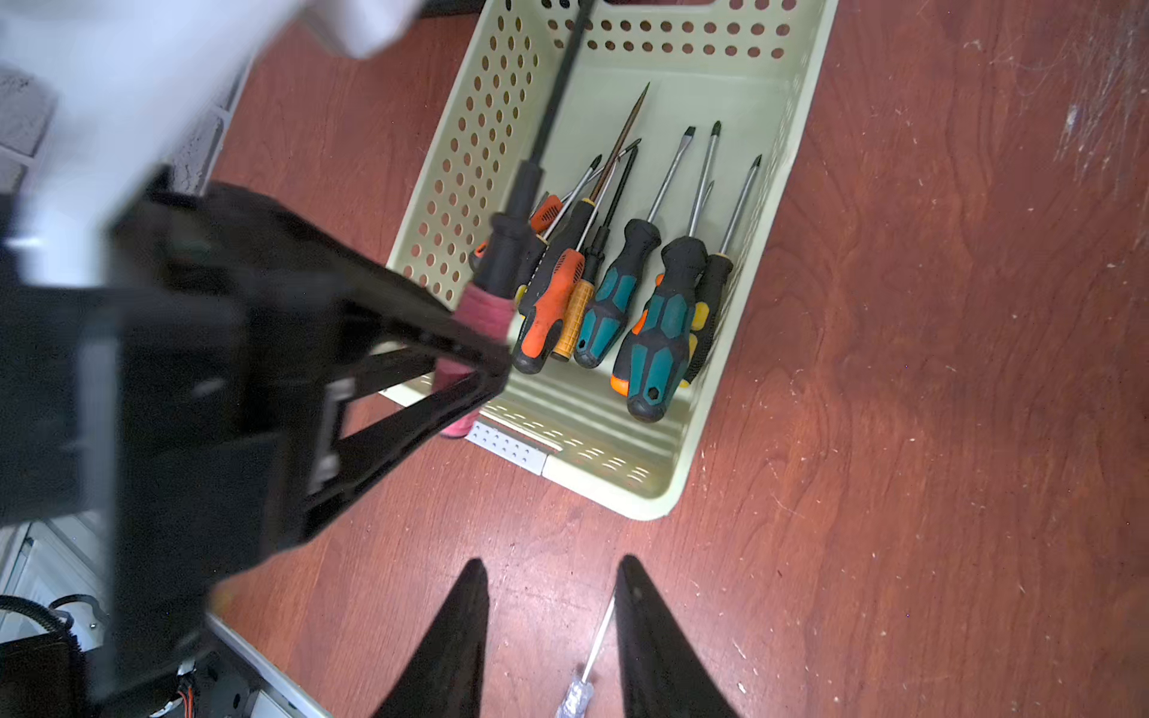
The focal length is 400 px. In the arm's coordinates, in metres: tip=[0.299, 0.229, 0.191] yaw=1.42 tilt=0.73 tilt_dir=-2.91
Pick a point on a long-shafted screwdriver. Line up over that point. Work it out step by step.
Long-shafted screwdriver: at (708, 292)
Where the gripper would land: (630, 517)
Error right in the image ≈ 0.042 m
Error up in the image ≈ 0.120 m
Image right, in the arm's axes = (cos(yaw), sin(yaw)) = (cos(1.42), sin(1.42)) = (0.150, 0.989)
Image up, in the arm's axes = (-sin(yaw), cos(yaw)) = (-0.989, 0.150)
Move = error right · image right + error up · image up = 0.042 · (0.150, 0.989) + 0.120 · (-0.989, 0.150) = (-0.112, 0.060) m
Goal = tip + move = (0.299, 0.229) + (-0.112, 0.060) = (0.187, 0.289) m
Length of the move = √((-0.112)² + 0.060²) = 0.127 m
Lined up before the move (within 0.02 m)? 0.127 ≥ 0.02, so no
